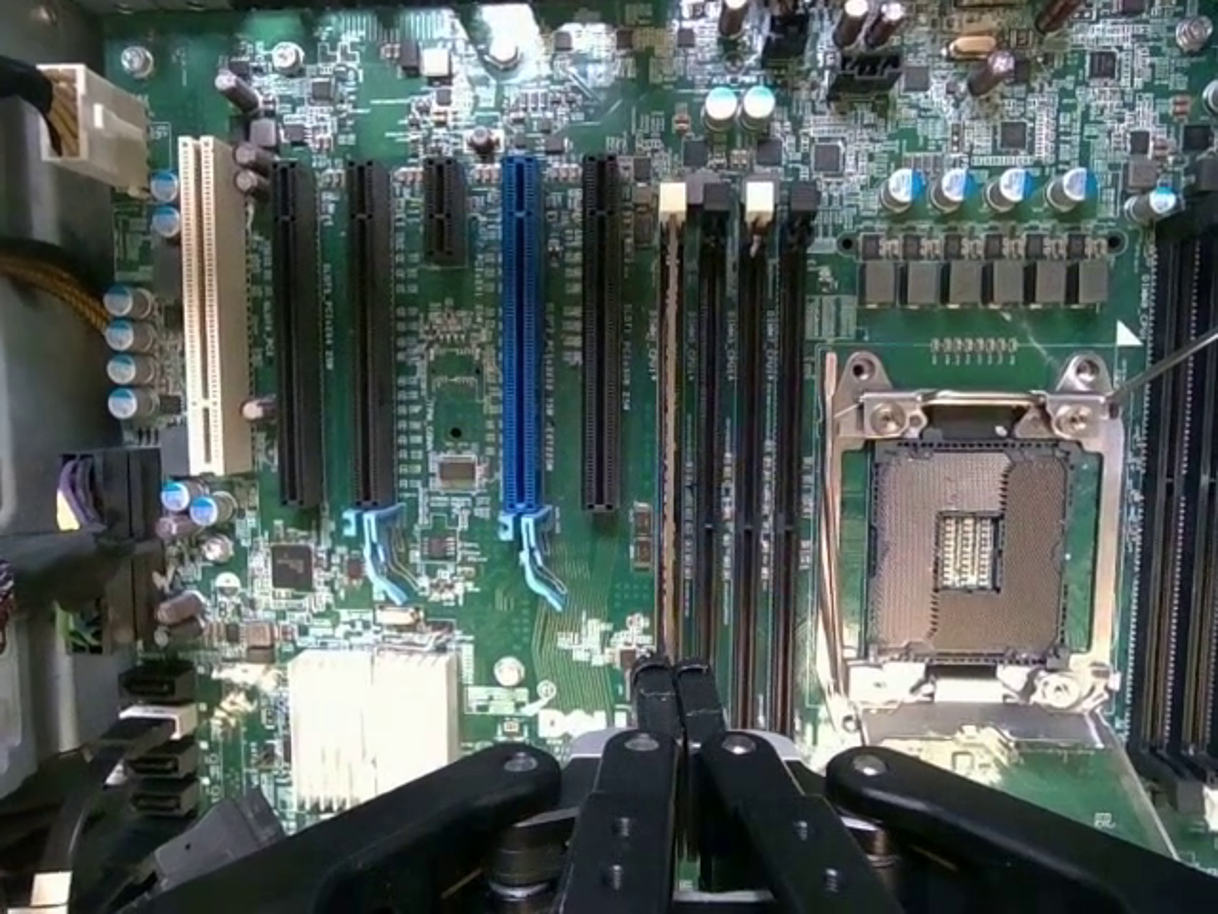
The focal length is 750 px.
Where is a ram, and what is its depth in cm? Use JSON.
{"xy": [670, 421], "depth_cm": 19.5}
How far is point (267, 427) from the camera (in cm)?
20.5
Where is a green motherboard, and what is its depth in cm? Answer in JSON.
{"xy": [459, 381], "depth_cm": 20.1}
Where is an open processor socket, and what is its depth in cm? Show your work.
Pixel: (971, 553)
Edge pixels: (967, 704), (973, 391)
Size in pixels = √((973 - 967)² + (704 - 391)²) = 313 px
Physical size ≈ 8.1 cm
Depth = focal length × physical size / size in pixels = 750 × 8.1 / 313 = 19.4 cm
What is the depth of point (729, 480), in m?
0.196
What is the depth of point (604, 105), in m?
0.193
